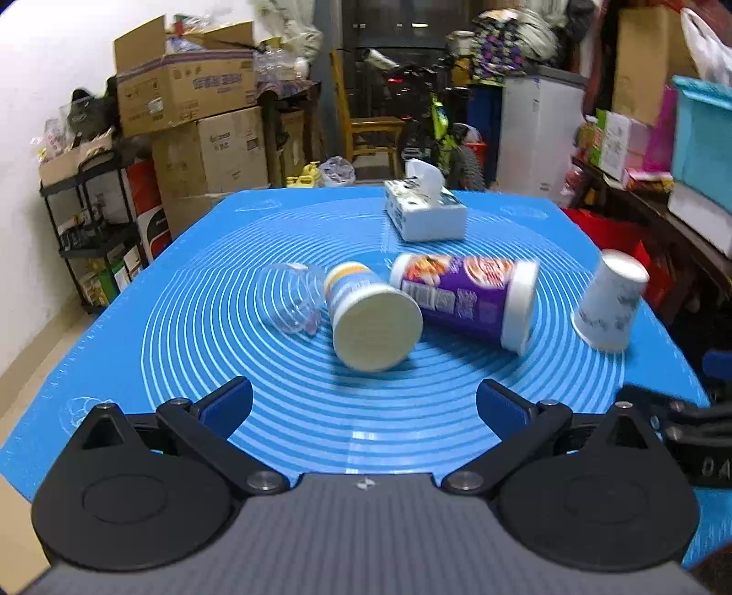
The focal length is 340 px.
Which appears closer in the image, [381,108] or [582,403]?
[582,403]

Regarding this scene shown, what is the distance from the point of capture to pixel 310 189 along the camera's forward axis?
0.663 meters

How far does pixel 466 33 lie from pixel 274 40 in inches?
55.04

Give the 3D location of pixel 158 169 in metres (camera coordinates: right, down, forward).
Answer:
(-0.713, -0.446, 0.950)

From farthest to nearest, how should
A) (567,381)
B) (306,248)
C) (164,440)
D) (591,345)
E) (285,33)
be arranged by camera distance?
(285,33) > (306,248) > (591,345) > (567,381) > (164,440)

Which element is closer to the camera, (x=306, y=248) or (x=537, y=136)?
(x=306, y=248)

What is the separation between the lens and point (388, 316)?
0.806 feet

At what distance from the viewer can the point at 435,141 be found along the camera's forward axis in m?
1.155

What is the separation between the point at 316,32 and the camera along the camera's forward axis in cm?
146.9

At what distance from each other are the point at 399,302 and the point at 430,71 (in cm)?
145.2

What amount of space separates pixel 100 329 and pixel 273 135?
3.973 feet

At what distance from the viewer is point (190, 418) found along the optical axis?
83 mm

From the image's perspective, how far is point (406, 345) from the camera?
26.2 centimetres

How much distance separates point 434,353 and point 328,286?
0.107 meters

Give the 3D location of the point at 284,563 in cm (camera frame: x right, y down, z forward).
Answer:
(-1.2, 3.9, 3.9)

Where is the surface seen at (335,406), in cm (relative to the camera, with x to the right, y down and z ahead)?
(-2.4, 7.7, 23.9)

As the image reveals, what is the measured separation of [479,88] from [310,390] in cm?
225.3

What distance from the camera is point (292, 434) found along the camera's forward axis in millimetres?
219

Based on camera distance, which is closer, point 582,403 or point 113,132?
point 582,403

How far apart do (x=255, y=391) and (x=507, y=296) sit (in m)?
0.205

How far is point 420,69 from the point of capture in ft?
4.107

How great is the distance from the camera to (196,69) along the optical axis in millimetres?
758

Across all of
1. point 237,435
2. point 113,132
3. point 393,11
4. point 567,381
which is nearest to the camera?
point 237,435
